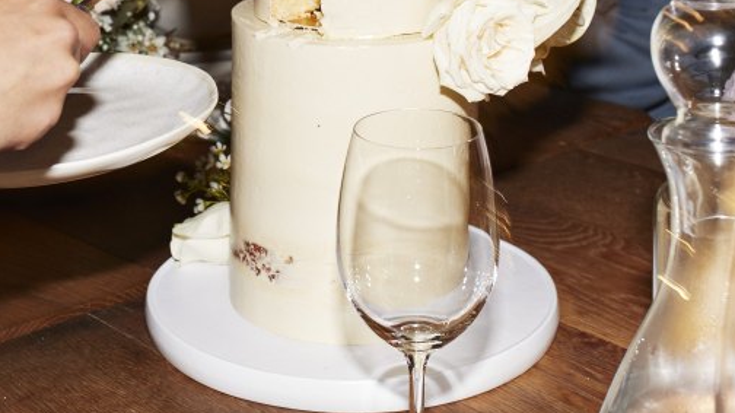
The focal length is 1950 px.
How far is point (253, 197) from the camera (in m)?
1.106
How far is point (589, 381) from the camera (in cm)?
106.8
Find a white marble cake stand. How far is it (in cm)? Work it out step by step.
Position in the image: (344, 368)
Edges: (159, 345), (551, 342)
Apparent size = √((551 − 159)² + (345 − 342)²) = 392 px
True size ≈ 21.6 cm
Depth = focal length × true size / apparent size = 1950 × 21.6 / 392 = 107.4 cm
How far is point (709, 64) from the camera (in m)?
0.935
